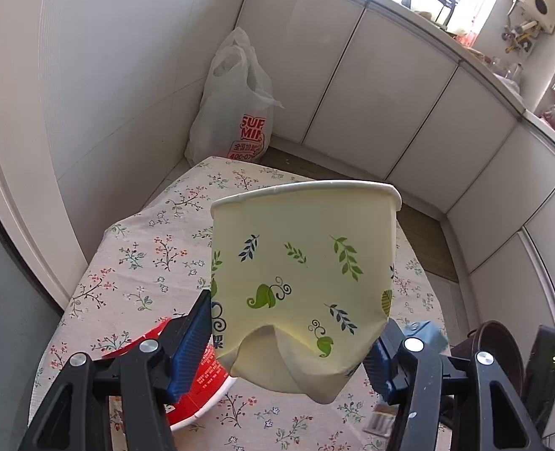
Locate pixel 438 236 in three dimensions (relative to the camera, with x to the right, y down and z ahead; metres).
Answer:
(0.789, 0.051, 1.096)

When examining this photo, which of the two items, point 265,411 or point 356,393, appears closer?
point 265,411

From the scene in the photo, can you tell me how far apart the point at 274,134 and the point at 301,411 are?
97.4cm

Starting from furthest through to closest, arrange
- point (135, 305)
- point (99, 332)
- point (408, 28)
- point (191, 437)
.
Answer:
point (408, 28) → point (135, 305) → point (99, 332) → point (191, 437)

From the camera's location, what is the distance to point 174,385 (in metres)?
0.06

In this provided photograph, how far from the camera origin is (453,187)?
1.01 m

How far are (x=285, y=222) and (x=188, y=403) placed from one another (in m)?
0.19

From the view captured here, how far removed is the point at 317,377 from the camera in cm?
7.5

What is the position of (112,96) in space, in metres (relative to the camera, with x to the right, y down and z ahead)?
(-0.301, -0.235, 0.358)

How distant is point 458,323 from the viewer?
771 millimetres

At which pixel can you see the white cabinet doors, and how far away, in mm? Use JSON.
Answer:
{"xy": [371, 90], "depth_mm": 815}

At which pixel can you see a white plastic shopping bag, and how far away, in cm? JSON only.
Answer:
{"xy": [232, 108], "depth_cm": 74.7}

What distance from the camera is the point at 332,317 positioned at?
3.19 inches

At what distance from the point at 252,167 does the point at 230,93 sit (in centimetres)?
35.0

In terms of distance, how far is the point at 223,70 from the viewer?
2.233 feet

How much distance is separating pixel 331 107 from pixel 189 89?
51.7cm

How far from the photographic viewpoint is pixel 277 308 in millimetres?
91

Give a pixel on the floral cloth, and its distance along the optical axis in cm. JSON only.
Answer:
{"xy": [160, 254], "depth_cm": 33.4}

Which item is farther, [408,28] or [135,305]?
[408,28]

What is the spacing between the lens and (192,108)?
0.76 metres
